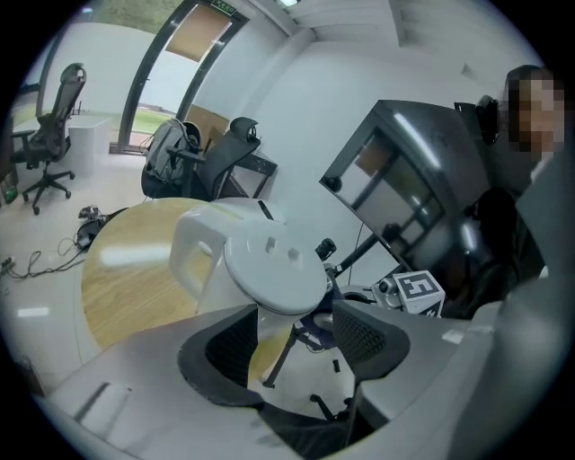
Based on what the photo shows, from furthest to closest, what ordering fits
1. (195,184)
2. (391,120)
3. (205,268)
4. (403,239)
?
(195,184), (391,120), (403,239), (205,268)

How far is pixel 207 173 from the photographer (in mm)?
952

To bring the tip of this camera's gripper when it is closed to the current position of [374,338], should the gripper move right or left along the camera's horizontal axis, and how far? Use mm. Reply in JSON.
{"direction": "right", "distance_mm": 38}

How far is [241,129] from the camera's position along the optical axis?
0.863 m

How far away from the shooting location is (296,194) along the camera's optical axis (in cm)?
126.4

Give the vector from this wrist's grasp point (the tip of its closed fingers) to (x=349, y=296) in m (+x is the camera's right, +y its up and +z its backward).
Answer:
(0.092, -0.059, -0.097)

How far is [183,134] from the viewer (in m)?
0.569

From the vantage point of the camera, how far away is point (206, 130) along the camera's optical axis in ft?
4.931

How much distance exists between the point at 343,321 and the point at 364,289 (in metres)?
0.154

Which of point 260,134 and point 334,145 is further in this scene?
point 260,134

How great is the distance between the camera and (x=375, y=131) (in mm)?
583

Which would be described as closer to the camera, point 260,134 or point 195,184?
point 195,184

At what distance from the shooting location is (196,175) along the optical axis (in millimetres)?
1043

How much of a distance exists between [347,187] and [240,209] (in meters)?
0.801

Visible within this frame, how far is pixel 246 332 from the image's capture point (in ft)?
0.277

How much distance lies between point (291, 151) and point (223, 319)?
4.784 feet

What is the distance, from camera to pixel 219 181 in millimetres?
925

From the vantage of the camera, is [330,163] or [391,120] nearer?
[391,120]

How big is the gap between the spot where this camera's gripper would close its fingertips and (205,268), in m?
0.311

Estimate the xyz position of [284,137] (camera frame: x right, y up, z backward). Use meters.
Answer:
(-0.071, 1.013, -1.289)

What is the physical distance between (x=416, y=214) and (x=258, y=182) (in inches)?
57.66

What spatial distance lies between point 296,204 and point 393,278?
1132 millimetres

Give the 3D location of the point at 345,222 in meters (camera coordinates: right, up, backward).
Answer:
(0.425, 0.067, -1.016)

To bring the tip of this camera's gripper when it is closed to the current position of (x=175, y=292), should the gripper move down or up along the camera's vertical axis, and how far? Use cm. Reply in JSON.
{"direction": "down", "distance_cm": 8.0}

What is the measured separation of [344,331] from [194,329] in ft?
0.339

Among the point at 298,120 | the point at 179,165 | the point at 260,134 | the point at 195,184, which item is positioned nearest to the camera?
the point at 179,165

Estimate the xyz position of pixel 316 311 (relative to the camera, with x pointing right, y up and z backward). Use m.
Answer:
(0.036, -0.114, -0.173)
